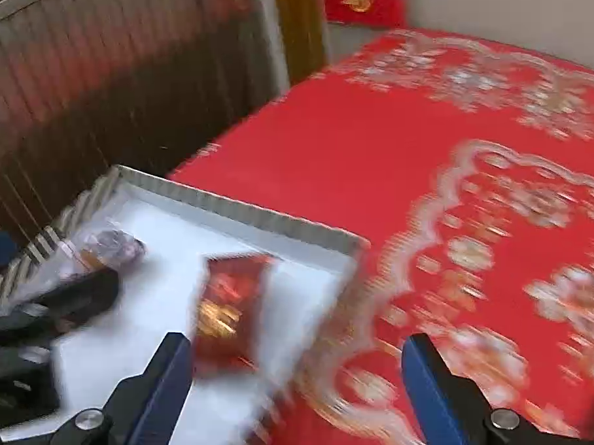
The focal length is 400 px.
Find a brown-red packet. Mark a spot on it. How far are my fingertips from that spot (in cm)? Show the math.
Where the fingertips would meet: pixel (299, 344), depth ≈ 12.9 cm
Brown-red packet: pixel (229, 300), depth ≈ 21.6 cm
Ahead = object depth - fingertip depth = 21.6 - 12.9 = 8.7 cm
Right of the fingertips ≈ -3.7 cm
Down from the fingertips ≈ 0.0 cm
Straight-line distance = √(ahead² + right² + down²) = √(8.7² + (-3.7)² + 0.0²) = 9.5 cm
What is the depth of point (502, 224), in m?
0.263
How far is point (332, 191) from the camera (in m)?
0.314
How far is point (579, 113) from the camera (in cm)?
35.6
